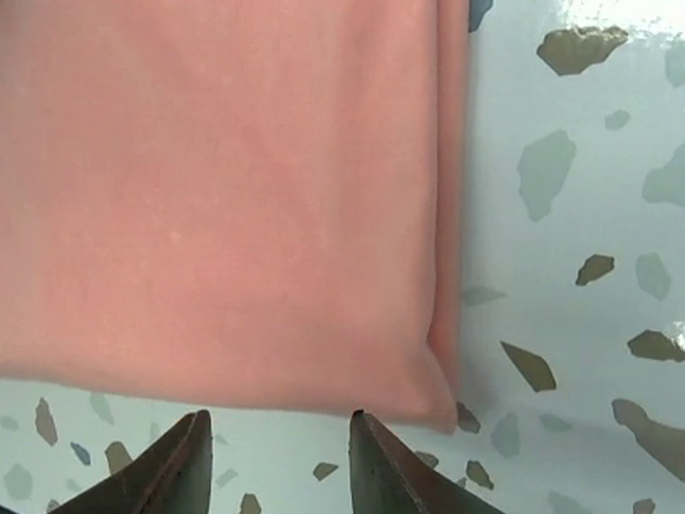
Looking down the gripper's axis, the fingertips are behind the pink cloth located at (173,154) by 10.0 cm.
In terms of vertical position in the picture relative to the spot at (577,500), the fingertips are further up.
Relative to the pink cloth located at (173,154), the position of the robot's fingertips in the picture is lower.
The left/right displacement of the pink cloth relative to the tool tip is 3.4 cm left.
